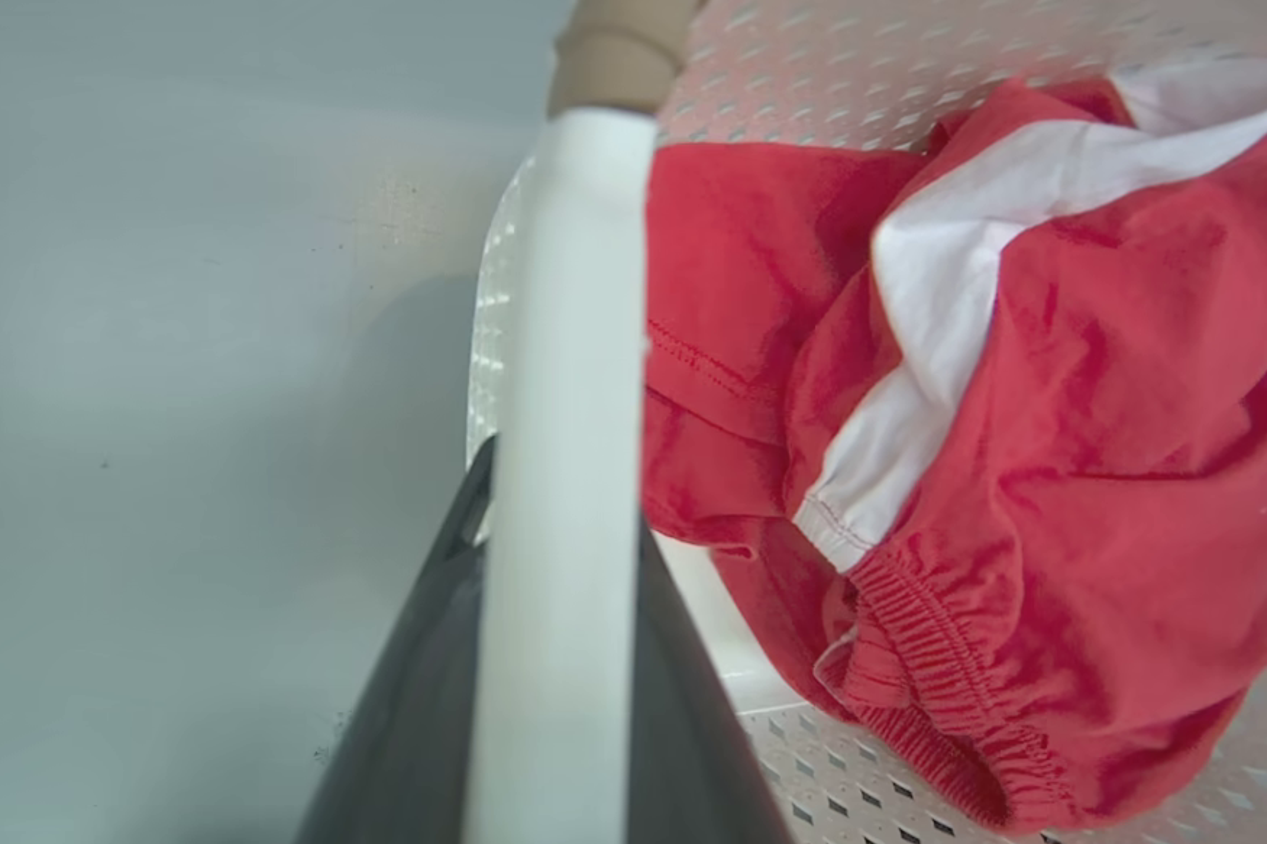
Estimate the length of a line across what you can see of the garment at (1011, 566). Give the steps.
Actual size ≈ 19.4 cm
Edge pixels: (1006, 828), (1023, 85)
Size in pixels = sqrt((1023 - 1006)^2 + (828 - 85)^2) = 743 px
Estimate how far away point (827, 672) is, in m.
0.203
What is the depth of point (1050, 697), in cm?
17.1
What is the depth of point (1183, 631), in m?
0.170
